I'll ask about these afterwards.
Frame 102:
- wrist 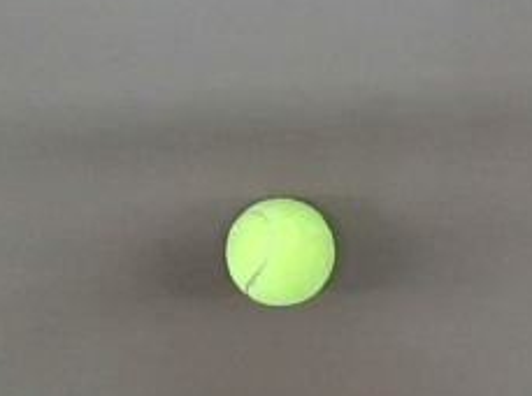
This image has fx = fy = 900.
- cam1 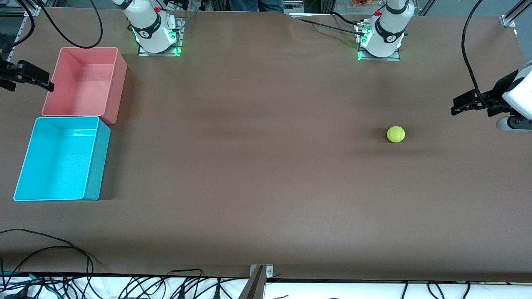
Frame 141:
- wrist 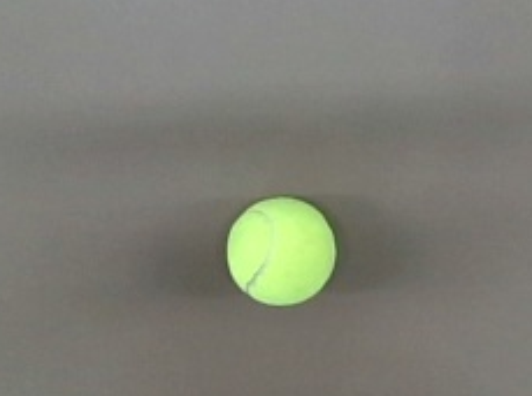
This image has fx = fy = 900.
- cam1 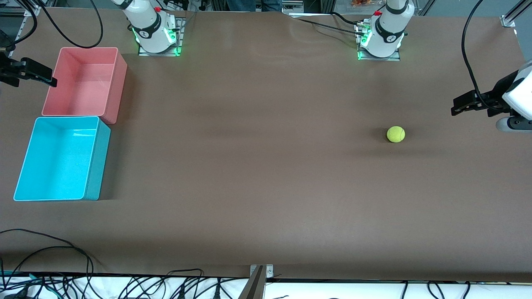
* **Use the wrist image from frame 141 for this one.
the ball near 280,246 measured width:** 64 mm
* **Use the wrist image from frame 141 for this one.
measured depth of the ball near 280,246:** 509 mm
